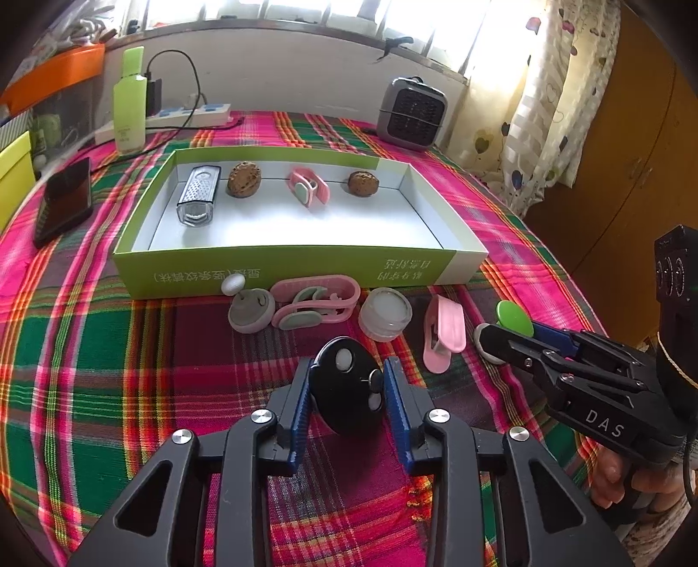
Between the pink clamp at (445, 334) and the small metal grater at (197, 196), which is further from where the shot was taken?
small metal grater
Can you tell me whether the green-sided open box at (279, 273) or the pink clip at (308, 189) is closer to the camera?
green-sided open box
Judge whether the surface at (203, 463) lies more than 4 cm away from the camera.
yes
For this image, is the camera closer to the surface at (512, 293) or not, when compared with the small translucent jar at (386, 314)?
no
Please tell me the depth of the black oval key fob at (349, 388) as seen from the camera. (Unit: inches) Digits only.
4.2
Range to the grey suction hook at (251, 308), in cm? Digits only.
12.4
